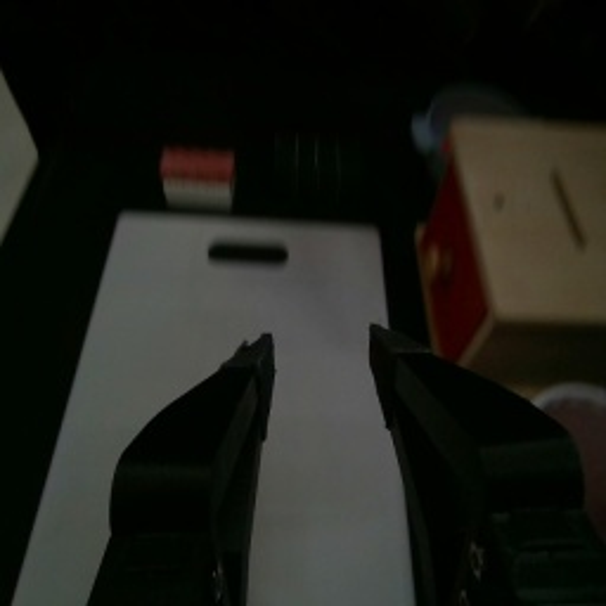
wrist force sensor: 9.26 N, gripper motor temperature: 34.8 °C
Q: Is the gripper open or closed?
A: The gripper is open, with a clear gap between its two fingers.
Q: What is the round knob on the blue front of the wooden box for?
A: The front of the wooden box with the knob is red, not blue, and the knob looks like a handle for opening it.
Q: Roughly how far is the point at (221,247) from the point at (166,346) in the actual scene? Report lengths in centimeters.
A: ~9.6 cm
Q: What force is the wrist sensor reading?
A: 9.26 N
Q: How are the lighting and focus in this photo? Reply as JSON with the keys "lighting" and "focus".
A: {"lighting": "dim", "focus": "blurry"}
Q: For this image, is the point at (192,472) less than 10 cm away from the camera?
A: yes
